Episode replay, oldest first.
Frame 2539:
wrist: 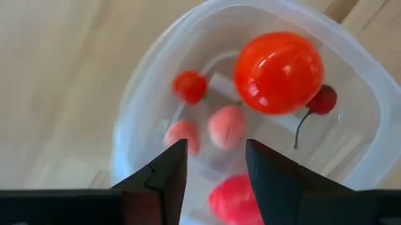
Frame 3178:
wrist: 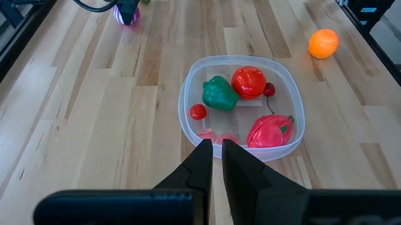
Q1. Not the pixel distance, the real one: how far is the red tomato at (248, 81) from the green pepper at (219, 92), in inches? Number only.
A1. 2.0

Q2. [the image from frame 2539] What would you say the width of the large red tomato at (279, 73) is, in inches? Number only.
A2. 2.1

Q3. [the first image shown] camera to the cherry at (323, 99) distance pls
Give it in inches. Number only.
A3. 5.6

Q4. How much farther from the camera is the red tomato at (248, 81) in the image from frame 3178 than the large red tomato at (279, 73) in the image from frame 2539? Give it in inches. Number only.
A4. 7.6

